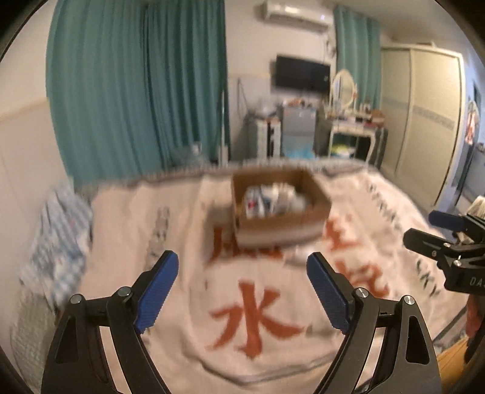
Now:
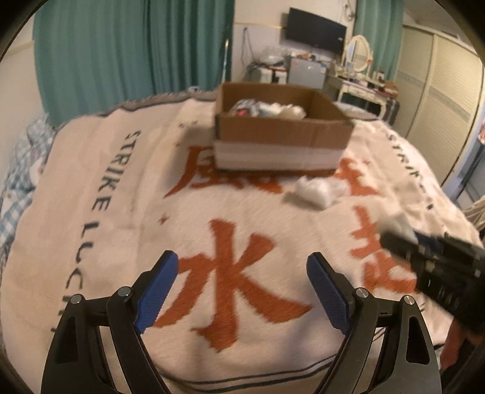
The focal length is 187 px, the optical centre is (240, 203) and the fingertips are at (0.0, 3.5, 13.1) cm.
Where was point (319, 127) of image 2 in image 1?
[305, 215]
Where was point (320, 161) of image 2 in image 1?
[308, 232]
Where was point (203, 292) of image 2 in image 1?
[239, 326]
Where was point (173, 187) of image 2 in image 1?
[208, 260]
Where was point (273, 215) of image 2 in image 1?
[278, 274]
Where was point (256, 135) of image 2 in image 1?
[263, 224]
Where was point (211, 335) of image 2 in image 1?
[246, 350]
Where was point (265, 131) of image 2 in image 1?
[269, 224]
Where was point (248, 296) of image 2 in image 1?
[266, 325]
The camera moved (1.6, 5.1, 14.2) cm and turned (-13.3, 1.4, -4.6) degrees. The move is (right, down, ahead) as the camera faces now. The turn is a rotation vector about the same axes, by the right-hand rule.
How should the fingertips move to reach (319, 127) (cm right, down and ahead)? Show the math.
Same point in image 1: (305, 215)
Lens distortion: too large to triangulate
Depth ≈ 23.1 cm
Right of the camera ≈ 11.1 cm
Down from the camera ≈ -10.7 cm
Offset = (right, down, depth) − fingertips = (11.1, -10.7, 23.1) − (0.0, 3.5, 13.1) = (11.1, -14.2, 10.0) cm
Would closing now pinch that exact spot? no
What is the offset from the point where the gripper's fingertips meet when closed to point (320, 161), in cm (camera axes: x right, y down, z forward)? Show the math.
Same point in image 1: (308, 232)
Lens distortion: too large to triangulate
Depth ≈ 28.1 cm
Right of the camera ≈ 13.1 cm
Down from the camera ≈ -7.0 cm
Offset = (right, down, depth) − fingertips = (13.1, -7.0, 28.1) − (0.0, 3.5, 13.1) = (13.1, -10.5, 15.0) cm
Would closing now pinch that exact spot? no
